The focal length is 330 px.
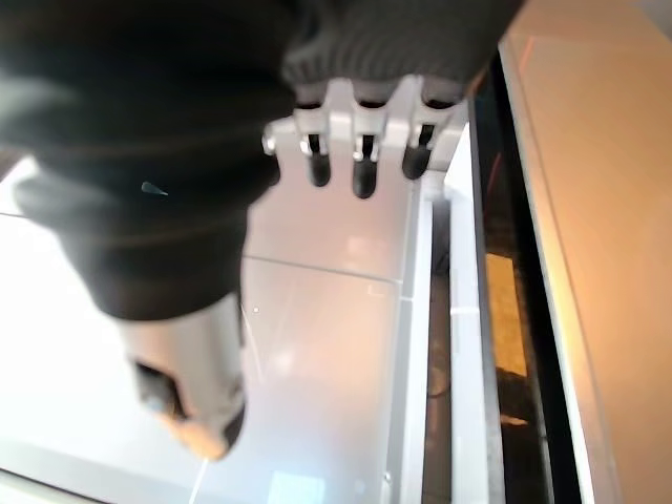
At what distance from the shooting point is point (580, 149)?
330mm

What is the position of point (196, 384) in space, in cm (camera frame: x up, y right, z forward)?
(-2.7, -2.9, 7.7)

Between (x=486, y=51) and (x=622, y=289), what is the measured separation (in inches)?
10.21

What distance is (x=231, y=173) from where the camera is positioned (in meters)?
0.062

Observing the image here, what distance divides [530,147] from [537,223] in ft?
0.338

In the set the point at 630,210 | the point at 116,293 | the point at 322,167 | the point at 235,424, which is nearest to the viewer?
the point at 116,293

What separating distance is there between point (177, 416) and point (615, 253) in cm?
32.3

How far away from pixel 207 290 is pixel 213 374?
22 mm

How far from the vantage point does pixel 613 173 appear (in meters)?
0.308

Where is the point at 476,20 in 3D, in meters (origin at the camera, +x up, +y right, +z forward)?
(0.049, 0.030, 0.066)

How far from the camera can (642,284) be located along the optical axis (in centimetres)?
24.4

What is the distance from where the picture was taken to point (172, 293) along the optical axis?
6.7 cm

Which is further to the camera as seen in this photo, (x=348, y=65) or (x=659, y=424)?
(x=659, y=424)

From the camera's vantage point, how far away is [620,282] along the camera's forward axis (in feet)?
0.808

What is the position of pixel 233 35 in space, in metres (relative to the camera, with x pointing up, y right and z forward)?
(0.034, -0.013, 0.048)

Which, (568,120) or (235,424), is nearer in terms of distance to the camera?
(235,424)

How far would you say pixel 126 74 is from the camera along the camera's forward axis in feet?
0.150

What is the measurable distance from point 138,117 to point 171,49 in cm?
1.1

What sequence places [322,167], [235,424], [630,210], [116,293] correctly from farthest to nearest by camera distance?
[630,210], [322,167], [235,424], [116,293]

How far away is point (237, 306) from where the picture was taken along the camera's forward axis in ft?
0.262

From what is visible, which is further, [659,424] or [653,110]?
[653,110]

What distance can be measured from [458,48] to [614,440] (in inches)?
9.43

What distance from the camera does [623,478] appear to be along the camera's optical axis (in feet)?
0.598
